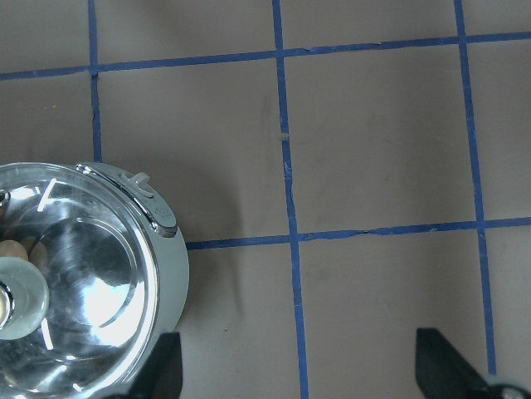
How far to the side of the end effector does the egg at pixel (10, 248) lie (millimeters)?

left 300 mm

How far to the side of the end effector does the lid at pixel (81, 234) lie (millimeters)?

left 227 mm

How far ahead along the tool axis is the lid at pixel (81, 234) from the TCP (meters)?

approximately 0.282 m

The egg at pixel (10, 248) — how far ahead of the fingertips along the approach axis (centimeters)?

approximately 26.8 cm

